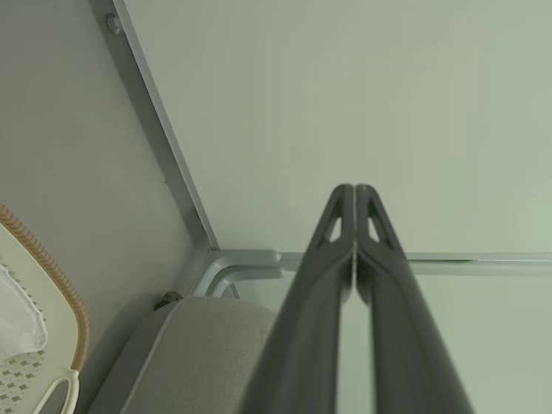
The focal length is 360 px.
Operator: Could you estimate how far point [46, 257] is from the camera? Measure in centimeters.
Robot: approximately 43.5 centimeters
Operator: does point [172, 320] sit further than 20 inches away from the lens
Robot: yes
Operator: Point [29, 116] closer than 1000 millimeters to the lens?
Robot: yes
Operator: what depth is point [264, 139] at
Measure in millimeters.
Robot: approximately 731 millimeters
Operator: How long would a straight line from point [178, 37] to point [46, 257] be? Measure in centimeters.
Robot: approximately 41.0 centimeters
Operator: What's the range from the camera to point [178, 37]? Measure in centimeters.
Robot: approximately 63.9 centimeters
